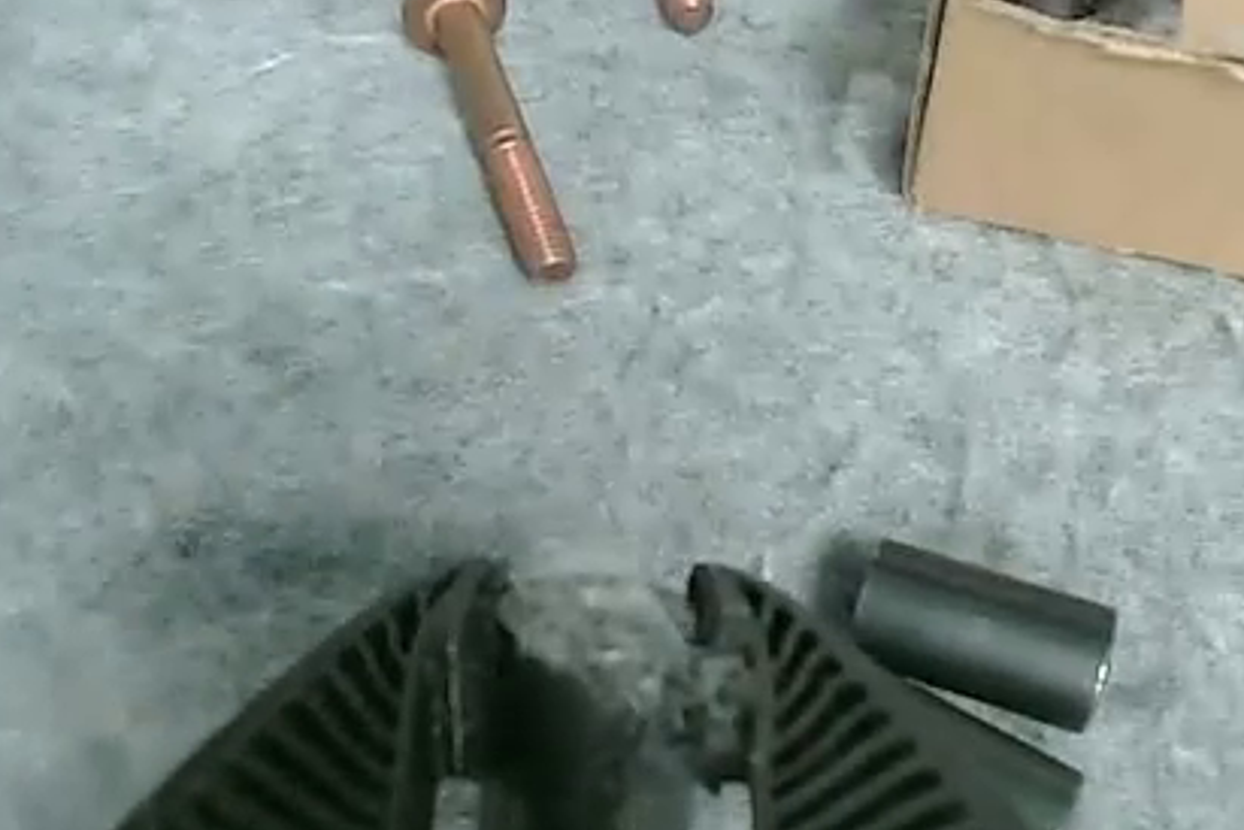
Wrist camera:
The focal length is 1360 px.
> Need to know the nearer one: the loose sleeve @ 985,634 or the black sleeve @ 576,810.
Between the loose sleeve @ 985,634 and the black sleeve @ 576,810, the one that comes first in depth is the black sleeve.
> Guess the length of the loose sleeve @ 985,634.
The actual length of the loose sleeve @ 985,634 is close to 4.1 cm.
> Jaw opening for the loose sleeve @ 985,634?
The real-world width of the loose sleeve @ 985,634 is close to 1.7 cm.
> What distance is the loose bolts from the camera at?
In camera coordinates, the loose bolts has a depth of 24.6 cm.
